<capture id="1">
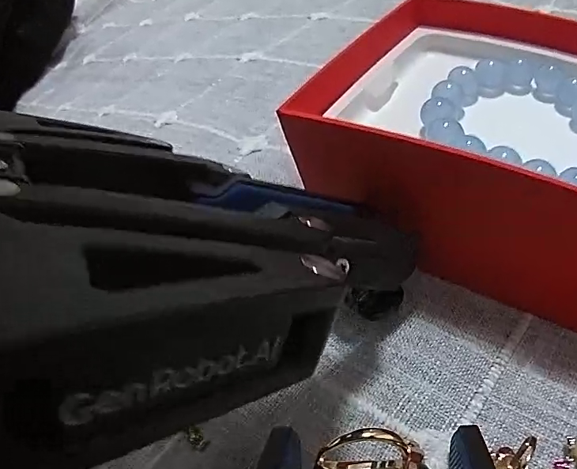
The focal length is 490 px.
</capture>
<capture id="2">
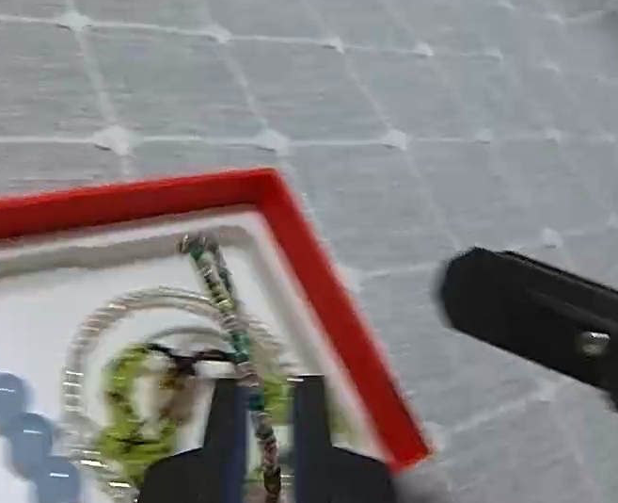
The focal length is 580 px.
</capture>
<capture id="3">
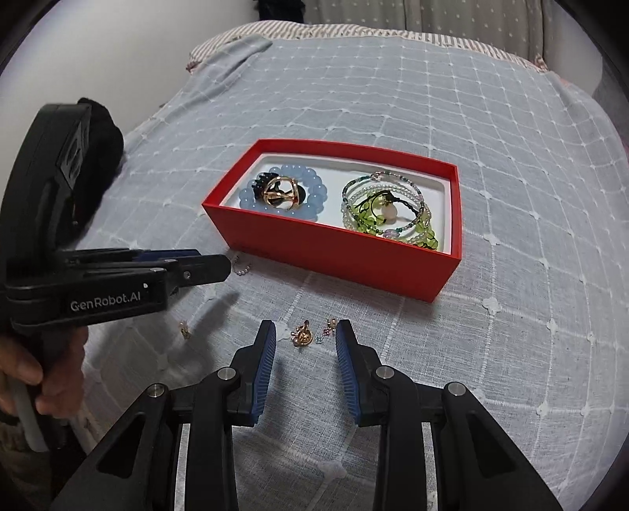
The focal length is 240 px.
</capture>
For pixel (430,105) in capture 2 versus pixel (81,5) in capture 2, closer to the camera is pixel (81,5) in capture 2.
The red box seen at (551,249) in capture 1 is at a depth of 11.3 cm.
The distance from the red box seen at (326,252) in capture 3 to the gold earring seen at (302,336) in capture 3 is 5.9 cm.
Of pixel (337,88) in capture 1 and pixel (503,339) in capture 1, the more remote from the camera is pixel (337,88) in capture 1.
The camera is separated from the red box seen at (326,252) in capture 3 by 15.9 cm.
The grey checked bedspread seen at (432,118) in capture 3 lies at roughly 32.1 cm from the camera.
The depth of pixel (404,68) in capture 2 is 38.2 cm.
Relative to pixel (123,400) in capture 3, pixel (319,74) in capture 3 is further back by 40.5 cm.
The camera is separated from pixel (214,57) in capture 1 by 32.2 cm.
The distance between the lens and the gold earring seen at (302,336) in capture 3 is 15.7 cm.
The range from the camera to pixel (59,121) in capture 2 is 24.4 cm.
